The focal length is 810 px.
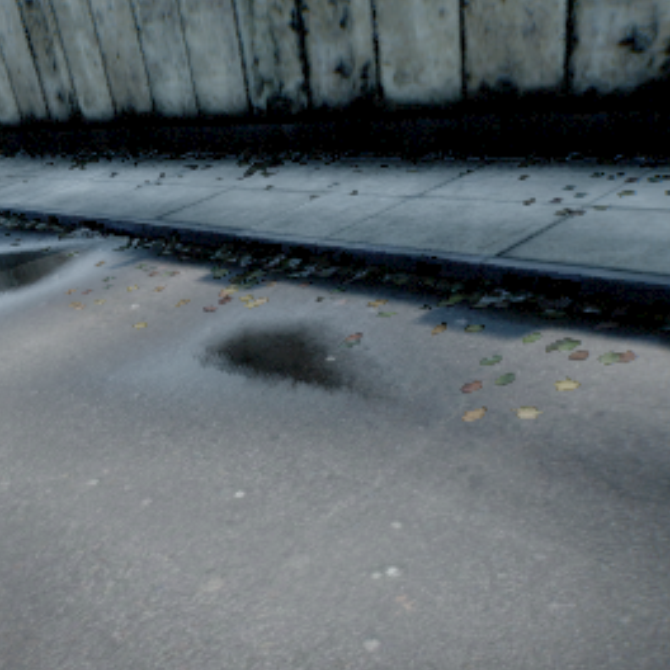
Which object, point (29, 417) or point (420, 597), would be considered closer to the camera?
point (420, 597)

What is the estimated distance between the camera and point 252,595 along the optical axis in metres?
3.65

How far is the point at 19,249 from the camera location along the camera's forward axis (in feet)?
35.5

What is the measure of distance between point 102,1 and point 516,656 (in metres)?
13.6

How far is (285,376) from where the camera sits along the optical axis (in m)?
5.89

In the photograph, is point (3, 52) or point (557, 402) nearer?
point (557, 402)

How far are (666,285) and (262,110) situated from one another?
7.82 metres

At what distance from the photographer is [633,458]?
172 inches

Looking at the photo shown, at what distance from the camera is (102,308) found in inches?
314

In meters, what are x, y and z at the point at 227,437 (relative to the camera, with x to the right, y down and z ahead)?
(-0.70, 0.67, 5.14)

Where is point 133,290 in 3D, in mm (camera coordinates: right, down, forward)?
(-2087, -418, 8357)

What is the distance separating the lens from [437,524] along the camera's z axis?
13.2 feet

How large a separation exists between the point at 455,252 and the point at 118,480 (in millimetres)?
3643

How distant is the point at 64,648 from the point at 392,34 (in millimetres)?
8758

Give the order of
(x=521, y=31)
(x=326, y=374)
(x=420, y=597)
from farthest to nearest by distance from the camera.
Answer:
(x=521, y=31) > (x=326, y=374) > (x=420, y=597)

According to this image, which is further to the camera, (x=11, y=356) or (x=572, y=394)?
(x=11, y=356)

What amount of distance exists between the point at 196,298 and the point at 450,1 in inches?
176

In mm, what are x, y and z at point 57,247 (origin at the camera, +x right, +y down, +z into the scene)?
(-3634, -1092, 10586)

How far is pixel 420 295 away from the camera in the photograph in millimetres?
6991

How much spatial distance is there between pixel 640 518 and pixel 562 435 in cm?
85

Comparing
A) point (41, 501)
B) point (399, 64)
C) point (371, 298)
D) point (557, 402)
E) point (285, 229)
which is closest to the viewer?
point (41, 501)

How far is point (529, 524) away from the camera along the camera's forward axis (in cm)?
394

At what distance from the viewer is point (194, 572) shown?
3859 mm
